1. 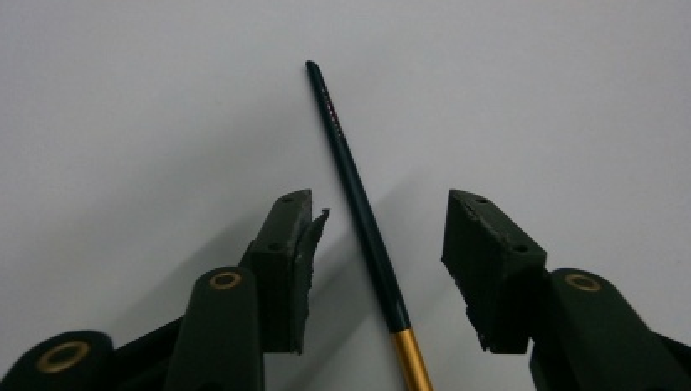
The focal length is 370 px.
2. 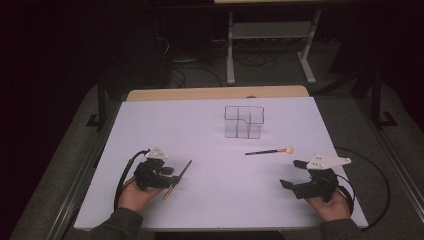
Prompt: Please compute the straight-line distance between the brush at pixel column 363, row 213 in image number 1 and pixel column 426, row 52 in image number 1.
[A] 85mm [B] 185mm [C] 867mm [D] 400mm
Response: A

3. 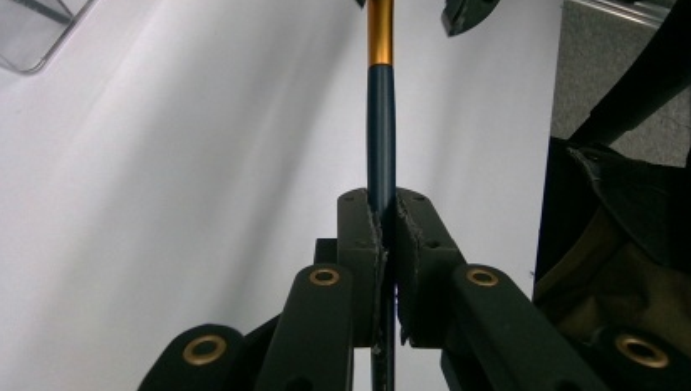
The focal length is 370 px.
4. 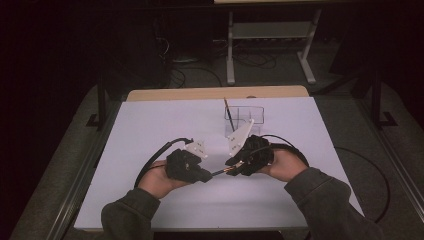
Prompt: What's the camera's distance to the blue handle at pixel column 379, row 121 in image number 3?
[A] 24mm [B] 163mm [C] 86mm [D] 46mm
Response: C

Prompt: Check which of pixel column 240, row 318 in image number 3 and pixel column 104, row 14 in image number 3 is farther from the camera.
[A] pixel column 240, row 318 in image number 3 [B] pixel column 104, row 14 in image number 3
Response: B

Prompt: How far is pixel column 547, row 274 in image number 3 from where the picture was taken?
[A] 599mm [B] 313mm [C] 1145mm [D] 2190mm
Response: B

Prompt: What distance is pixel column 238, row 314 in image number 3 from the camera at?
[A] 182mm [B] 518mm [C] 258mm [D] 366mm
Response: A

